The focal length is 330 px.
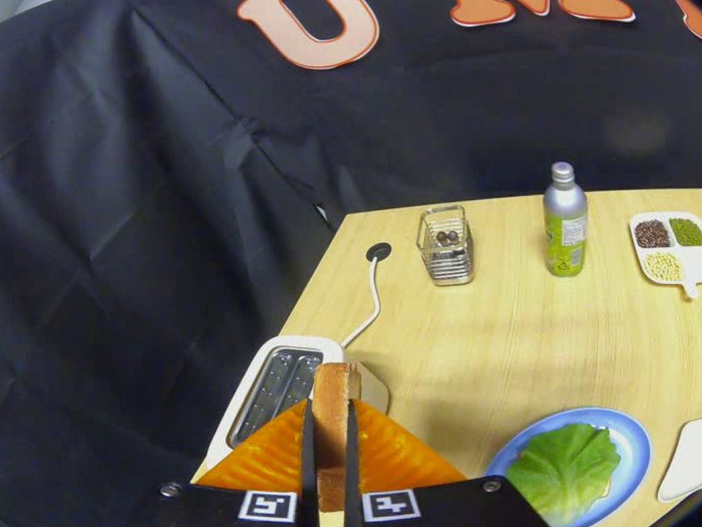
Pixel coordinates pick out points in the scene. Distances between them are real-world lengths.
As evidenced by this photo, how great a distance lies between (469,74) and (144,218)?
85.5 centimetres

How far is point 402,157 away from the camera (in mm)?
830

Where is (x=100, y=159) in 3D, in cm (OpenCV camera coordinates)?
(-65.1, -31.8, 65.5)

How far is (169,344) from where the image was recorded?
0.76 meters

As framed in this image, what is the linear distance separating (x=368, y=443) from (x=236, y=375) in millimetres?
910

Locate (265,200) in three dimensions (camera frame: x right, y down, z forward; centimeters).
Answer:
(-25.4, -21.8, 96.7)

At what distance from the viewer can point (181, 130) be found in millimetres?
801

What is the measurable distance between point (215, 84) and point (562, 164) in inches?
37.87

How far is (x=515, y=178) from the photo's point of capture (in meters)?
0.70

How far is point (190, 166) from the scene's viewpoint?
836 mm

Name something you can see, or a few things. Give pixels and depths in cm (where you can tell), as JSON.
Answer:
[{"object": "greens", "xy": [565, 471], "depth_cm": 22.4}, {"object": "bread slice", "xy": [335, 427], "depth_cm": 12.1}, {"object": "plate", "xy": [637, 458]}]

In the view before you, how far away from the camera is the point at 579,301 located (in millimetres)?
403

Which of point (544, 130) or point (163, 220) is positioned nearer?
point (544, 130)

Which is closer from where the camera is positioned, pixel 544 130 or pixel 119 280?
pixel 544 130

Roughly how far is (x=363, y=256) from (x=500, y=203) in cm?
31.8

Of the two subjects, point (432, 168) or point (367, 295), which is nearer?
point (367, 295)

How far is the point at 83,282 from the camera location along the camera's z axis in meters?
0.63

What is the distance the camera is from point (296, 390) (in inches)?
12.81
